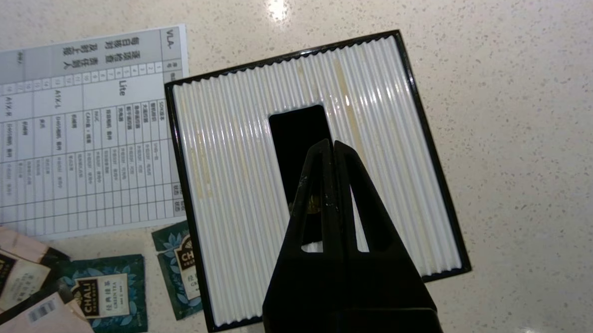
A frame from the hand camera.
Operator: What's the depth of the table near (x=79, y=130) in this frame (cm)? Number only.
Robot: 34.4
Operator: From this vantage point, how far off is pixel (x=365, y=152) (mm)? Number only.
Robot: 171
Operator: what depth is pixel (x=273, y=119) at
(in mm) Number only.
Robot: 177
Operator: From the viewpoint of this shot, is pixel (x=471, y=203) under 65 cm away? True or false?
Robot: True
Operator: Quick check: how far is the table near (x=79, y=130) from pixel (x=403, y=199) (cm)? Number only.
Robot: 33.9
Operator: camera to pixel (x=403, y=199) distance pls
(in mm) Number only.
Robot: 167
